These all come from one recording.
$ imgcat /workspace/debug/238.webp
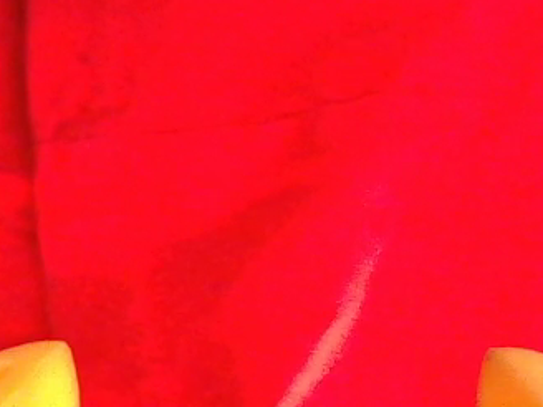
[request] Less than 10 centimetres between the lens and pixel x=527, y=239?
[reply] nope
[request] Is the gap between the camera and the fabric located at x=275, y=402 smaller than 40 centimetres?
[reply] yep
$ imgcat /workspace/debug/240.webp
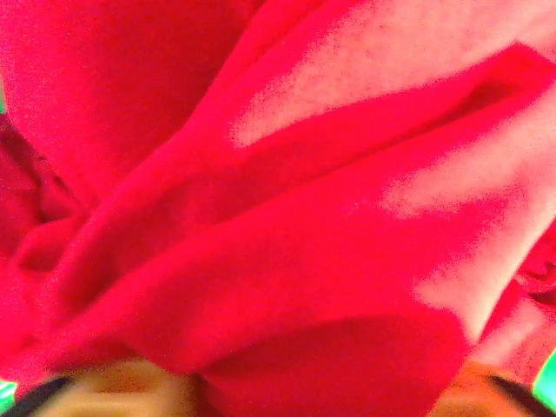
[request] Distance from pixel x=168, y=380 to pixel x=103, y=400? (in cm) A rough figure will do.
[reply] 1
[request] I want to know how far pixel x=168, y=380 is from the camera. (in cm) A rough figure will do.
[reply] 6
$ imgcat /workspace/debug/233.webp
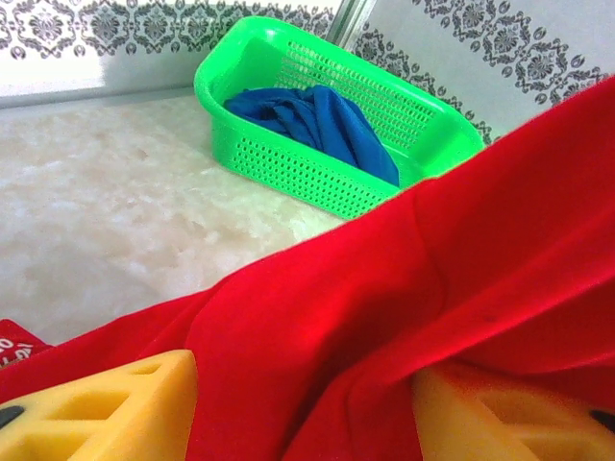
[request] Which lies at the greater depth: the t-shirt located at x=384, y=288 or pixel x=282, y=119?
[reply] pixel x=282, y=119
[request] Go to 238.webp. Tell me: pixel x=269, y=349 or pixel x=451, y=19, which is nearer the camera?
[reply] pixel x=269, y=349
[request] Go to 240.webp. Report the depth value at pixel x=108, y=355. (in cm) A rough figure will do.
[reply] 7
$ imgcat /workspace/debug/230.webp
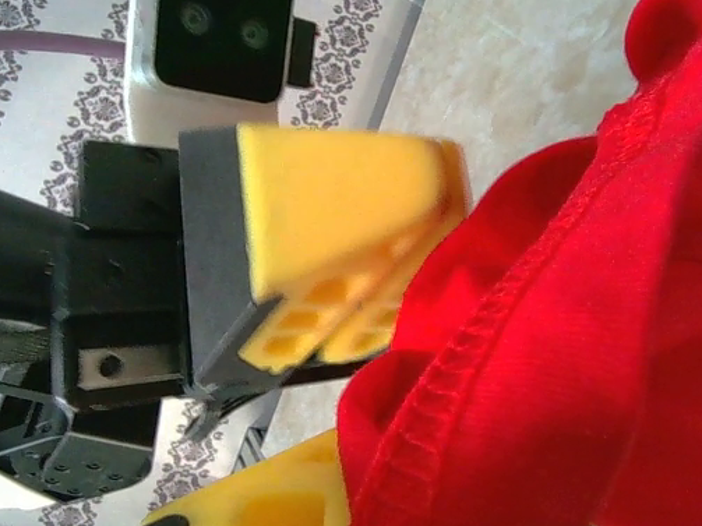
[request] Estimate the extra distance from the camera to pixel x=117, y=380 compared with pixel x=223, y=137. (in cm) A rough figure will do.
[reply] 3
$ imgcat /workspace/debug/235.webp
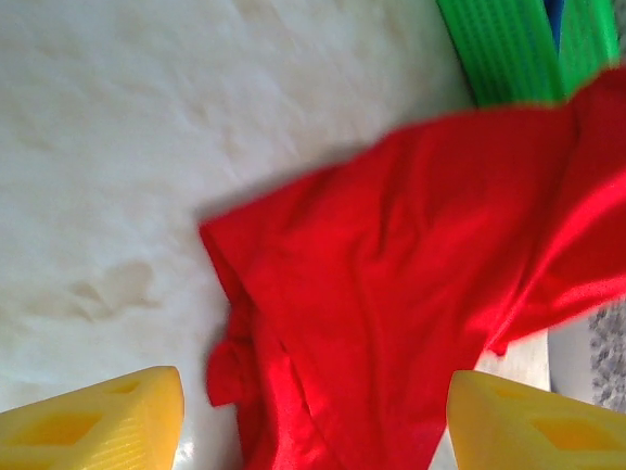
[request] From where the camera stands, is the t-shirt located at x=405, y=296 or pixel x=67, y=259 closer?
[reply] pixel x=67, y=259
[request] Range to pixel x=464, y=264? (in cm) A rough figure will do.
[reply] 29
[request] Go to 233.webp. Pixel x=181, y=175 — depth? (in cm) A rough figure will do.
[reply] 42
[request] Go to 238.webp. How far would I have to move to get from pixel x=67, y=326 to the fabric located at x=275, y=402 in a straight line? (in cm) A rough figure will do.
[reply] 6
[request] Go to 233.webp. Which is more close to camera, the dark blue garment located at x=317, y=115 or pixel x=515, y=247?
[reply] pixel x=515, y=247
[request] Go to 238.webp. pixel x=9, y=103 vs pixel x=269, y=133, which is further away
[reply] pixel x=269, y=133
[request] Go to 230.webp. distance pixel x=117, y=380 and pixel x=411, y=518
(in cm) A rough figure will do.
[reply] 10
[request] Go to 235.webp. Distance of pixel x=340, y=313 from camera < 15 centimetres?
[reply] nope
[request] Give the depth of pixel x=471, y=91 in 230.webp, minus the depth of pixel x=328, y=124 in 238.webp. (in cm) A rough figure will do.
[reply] 39
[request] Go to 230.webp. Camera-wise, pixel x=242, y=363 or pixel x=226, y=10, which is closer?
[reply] pixel x=242, y=363
